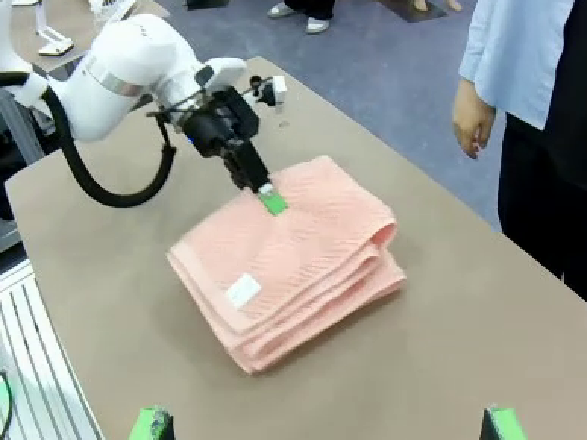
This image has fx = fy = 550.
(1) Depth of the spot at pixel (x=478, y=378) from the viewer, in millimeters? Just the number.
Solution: 593
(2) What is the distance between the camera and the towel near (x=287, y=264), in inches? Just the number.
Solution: 25
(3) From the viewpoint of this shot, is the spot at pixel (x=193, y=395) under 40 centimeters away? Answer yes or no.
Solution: no
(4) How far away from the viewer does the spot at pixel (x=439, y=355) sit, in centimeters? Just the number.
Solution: 62
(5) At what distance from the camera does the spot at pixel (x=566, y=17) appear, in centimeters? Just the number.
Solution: 59
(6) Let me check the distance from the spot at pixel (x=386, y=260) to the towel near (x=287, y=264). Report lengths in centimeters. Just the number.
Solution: 13
